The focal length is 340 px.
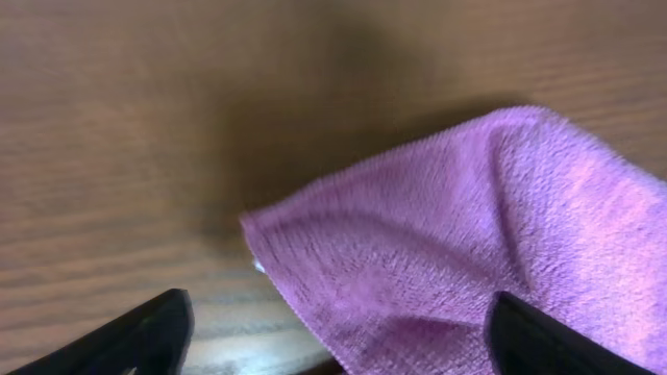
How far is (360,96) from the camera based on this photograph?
177 mm

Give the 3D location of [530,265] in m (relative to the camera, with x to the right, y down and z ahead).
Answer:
(0.093, 0.037, 0.161)

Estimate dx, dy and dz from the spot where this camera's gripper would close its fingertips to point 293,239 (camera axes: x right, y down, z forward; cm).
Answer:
(-1.8, -1.1, 5.5)

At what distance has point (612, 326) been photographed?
0.17m

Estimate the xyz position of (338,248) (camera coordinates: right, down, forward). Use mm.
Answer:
(1, 27, 152)

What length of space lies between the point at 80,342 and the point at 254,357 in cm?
11.2

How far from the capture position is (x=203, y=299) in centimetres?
16.2

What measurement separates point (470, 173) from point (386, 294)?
0.07 metres

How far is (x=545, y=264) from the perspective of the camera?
0.16 metres

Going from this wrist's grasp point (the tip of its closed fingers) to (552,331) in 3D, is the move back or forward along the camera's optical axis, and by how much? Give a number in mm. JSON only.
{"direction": "back", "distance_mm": 26}

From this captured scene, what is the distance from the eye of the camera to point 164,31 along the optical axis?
0.17 metres

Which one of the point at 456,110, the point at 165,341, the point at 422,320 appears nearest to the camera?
the point at 165,341

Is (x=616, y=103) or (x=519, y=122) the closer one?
(x=519, y=122)

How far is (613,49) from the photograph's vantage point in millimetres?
195

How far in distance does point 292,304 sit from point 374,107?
105mm

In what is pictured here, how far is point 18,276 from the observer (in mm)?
153

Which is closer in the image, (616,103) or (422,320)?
(422,320)

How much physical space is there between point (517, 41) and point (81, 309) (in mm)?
263

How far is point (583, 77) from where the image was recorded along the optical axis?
0.19 m

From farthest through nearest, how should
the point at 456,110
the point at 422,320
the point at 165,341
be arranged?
the point at 456,110 → the point at 422,320 → the point at 165,341

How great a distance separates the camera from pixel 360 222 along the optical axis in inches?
6.21

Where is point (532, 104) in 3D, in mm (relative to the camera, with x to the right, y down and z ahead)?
(109, -47, 187)

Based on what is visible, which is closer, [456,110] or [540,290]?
[540,290]

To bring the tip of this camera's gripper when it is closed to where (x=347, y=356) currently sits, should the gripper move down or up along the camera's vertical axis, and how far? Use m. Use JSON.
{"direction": "down", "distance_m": 0.042}

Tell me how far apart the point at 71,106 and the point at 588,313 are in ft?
0.90

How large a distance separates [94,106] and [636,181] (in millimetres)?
268

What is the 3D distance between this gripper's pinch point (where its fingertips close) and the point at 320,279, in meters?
0.06
